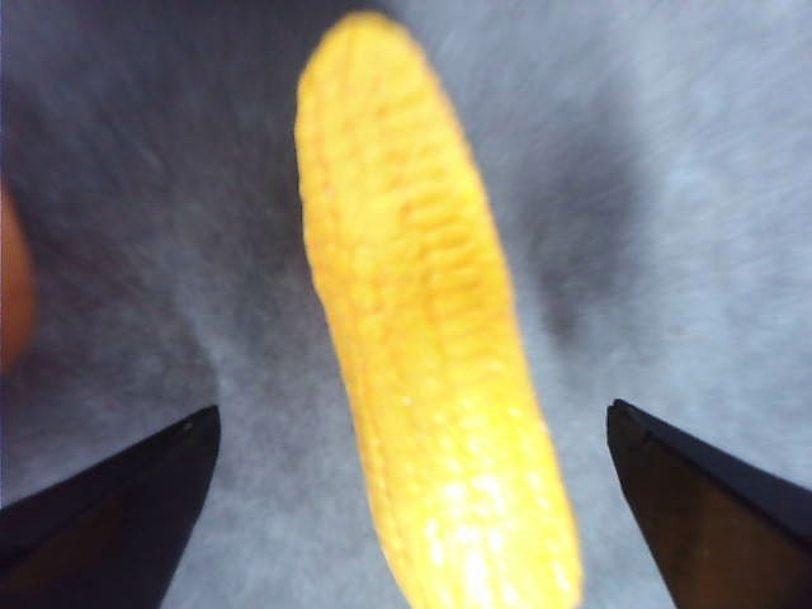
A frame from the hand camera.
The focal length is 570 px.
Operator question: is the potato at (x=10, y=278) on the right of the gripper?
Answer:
No.
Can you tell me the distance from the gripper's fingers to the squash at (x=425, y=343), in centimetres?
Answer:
3.1
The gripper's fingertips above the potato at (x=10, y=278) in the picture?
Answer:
No.
